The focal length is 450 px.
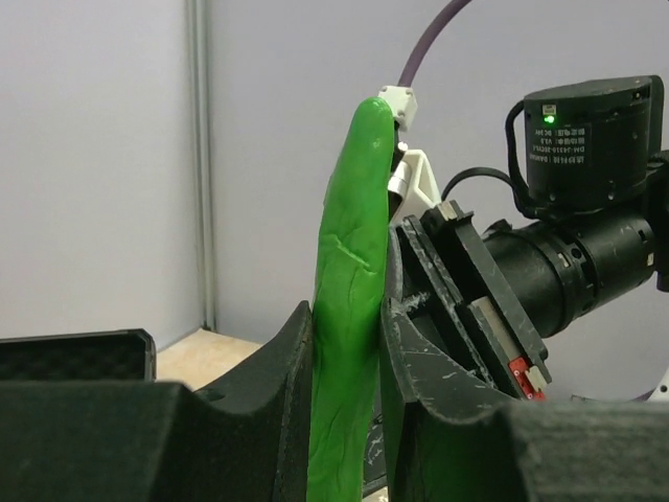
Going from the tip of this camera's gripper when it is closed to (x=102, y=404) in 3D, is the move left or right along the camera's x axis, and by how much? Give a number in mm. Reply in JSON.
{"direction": "left", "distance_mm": 23}

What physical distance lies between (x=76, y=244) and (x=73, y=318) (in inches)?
4.55

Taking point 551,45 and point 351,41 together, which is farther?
point 351,41

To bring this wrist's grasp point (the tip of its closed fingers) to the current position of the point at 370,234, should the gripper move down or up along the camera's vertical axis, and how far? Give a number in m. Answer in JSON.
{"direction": "up", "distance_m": 0.024}

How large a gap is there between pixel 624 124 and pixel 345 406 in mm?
179

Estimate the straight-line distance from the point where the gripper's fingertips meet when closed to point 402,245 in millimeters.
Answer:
72

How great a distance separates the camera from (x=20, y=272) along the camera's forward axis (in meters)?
0.620

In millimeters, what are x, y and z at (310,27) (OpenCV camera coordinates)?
(-39, -375, 758)

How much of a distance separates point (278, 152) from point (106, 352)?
47.5cm

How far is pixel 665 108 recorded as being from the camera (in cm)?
58.2

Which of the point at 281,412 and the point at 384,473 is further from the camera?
the point at 384,473

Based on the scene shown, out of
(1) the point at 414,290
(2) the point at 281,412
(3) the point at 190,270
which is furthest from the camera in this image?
(3) the point at 190,270

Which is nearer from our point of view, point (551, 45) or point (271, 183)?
point (551, 45)

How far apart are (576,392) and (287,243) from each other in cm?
57.7

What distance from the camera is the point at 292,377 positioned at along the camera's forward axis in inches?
3.42

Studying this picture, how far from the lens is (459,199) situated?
72.6 centimetres

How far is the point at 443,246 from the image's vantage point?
215 millimetres

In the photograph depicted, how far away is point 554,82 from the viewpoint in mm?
626

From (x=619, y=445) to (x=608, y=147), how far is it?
212 mm

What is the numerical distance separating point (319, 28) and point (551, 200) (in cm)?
64.4

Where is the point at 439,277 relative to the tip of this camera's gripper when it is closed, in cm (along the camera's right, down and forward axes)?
(4.3, -0.7, 5.5)

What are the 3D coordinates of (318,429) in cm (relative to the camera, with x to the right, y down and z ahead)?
(-0.5, 5.0, 12.7)

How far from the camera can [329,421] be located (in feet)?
0.416

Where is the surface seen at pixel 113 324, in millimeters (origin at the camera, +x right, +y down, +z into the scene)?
(-375, 125, 776)

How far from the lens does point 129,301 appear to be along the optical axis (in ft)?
2.629

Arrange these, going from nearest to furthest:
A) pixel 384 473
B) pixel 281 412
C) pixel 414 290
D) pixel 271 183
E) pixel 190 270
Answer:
pixel 281 412
pixel 384 473
pixel 414 290
pixel 271 183
pixel 190 270

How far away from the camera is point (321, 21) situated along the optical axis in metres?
0.747
